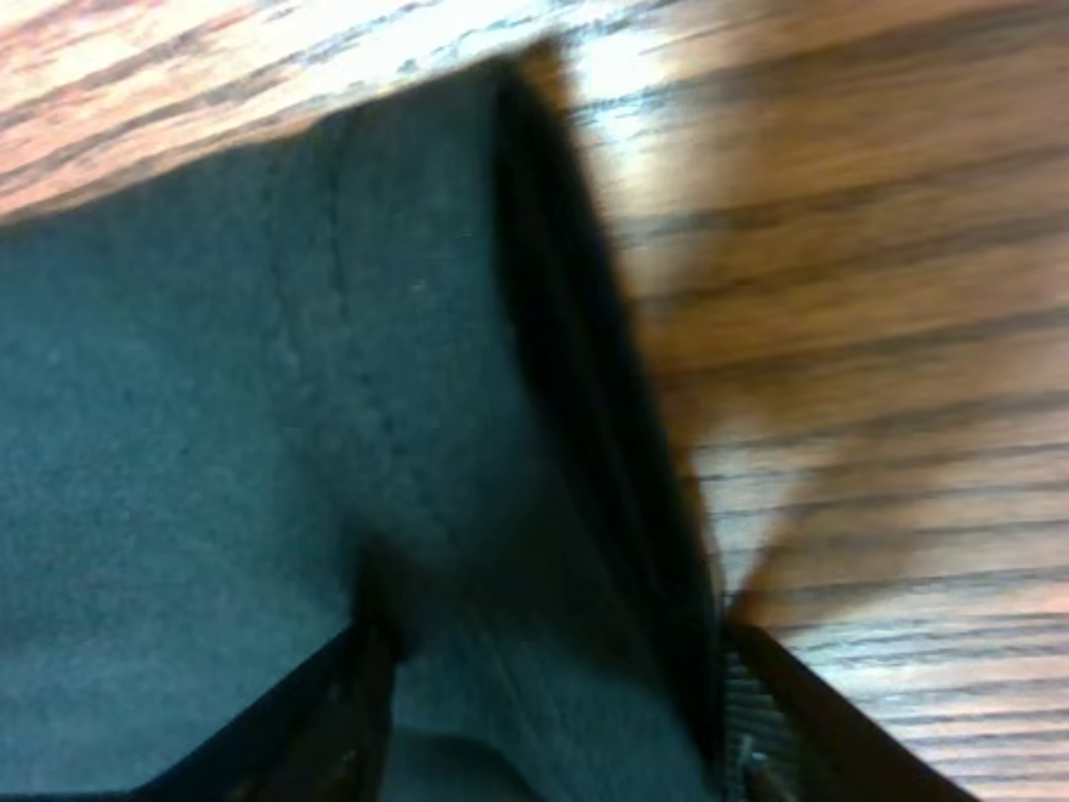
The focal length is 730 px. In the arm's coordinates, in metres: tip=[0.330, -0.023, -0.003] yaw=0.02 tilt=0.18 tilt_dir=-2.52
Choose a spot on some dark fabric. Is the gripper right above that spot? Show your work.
Dark fabric: at (192, 404)
Where the gripper would land: (548, 663)
Offset right in the picture ≈ -0.043 m
Offset up in the picture ≈ 0.034 m
Picture right, in the arm's axes = (cos(yaw), sin(yaw)) = (cos(0.02), sin(0.02)) = (1.000, 0.020)
Picture up, in the arm's axes = (-sin(yaw), cos(yaw)) = (-0.020, 1.000)
Move = offset right × picture right + offset up × picture up = -0.043 × (1.000, 0.020) + 0.034 × (-0.020, 1.000) = (-0.044, 0.033) m
New position = tip + move = (0.330, -0.023) + (-0.044, 0.033) = (0.286, 0.010) m
Length of the move = √((-0.044)² + 0.033²) = 0.055 m
Lined up (within 0.02 m)? 0.055 ≥ 0.02, so no
